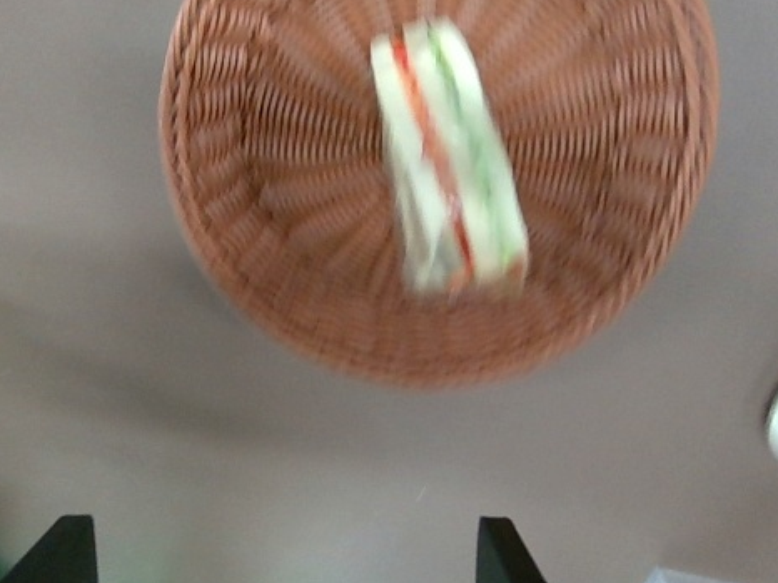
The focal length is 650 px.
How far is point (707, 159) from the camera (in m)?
0.335
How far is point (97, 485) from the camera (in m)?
0.562
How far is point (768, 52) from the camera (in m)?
0.354
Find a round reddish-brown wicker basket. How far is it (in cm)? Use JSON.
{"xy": [578, 7], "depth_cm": 34.8}
